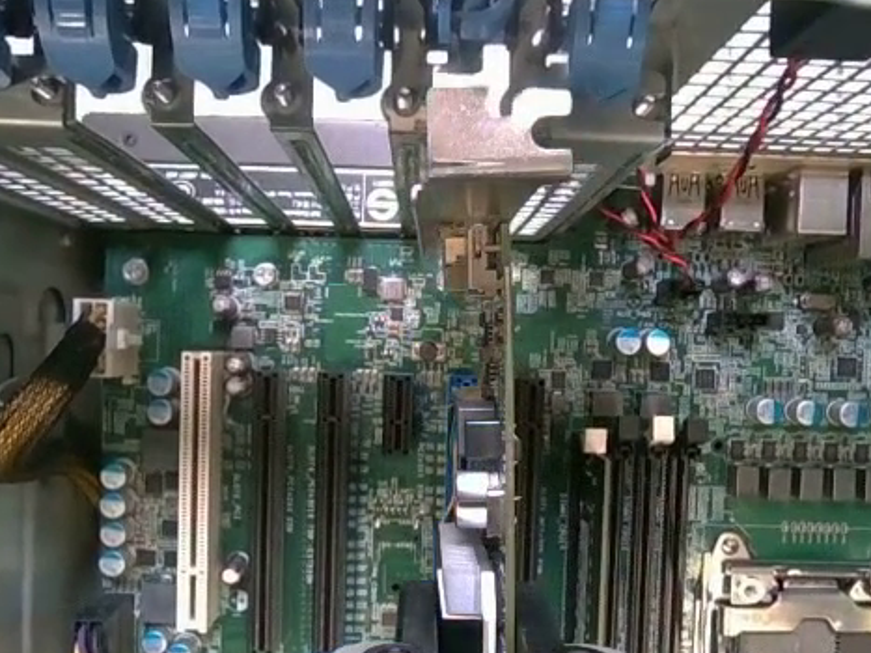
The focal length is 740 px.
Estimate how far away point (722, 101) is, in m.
0.160
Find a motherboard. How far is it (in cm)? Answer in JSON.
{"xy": [344, 299], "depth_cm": 23.2}
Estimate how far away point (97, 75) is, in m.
0.116
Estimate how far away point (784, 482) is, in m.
0.228
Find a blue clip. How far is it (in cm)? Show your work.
Position in the image: (211, 27)
Edges: (174, 42), (250, 33)
Span in the image = sqrt((250 - 174)**2 + (42 - 33)**2) = 77 px
True span ~ 1.2 cm
Distance = focal length * true span / span in the image = 740 * 1.2 / 77 = 11.5 cm
